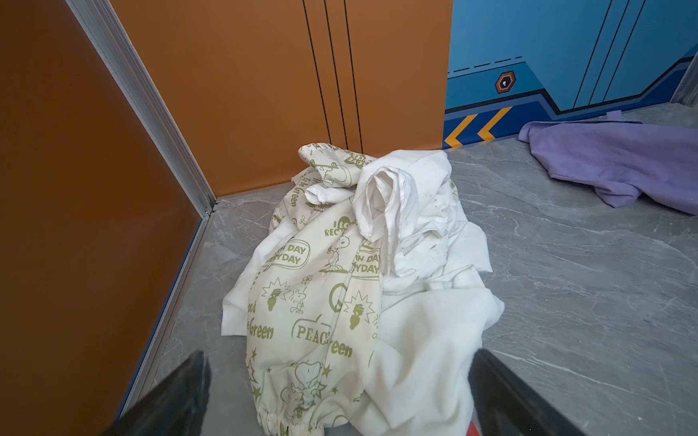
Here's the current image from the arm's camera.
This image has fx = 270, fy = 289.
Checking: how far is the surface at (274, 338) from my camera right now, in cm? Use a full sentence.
The surface at (274, 338) sits 28.5 cm from the camera.
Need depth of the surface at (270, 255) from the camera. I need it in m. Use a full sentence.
The surface at (270, 255) has a depth from the camera of 0.400 m.
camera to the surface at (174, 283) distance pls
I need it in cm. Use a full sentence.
Measured from the camera, the surface at (174, 283) is 52.5 cm away.
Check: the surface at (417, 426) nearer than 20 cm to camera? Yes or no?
no
